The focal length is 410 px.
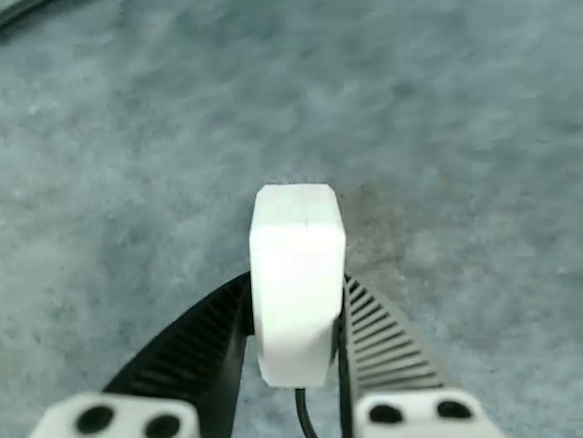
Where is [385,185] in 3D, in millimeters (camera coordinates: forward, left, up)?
(125, -29, 10)

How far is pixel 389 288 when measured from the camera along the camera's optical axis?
0.140 m

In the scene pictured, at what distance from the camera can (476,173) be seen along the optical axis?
0.400 ft

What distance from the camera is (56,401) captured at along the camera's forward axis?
6.88 inches

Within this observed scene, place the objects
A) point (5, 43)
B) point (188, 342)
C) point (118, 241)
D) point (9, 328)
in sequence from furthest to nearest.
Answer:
point (9, 328), point (118, 241), point (5, 43), point (188, 342)

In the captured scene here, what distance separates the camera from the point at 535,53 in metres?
0.108

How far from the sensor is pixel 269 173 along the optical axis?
12.6 centimetres

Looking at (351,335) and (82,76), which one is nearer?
(351,335)

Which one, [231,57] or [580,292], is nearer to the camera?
[231,57]

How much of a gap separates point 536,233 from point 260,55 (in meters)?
0.099

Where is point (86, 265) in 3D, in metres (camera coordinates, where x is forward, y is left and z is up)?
(0.145, 0.072, -0.016)

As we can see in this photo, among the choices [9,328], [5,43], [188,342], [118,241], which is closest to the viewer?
[188,342]

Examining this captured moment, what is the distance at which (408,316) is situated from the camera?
0.144 m

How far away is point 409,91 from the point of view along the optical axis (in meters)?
0.114

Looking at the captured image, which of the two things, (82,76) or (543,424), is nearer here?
(82,76)

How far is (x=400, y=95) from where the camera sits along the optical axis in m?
0.114

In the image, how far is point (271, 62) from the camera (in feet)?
0.371

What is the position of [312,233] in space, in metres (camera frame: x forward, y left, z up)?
(0.093, -0.005, -0.003)

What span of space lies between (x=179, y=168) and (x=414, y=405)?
3.64 inches

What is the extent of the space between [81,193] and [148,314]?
0.049 meters

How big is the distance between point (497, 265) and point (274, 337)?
0.253 ft
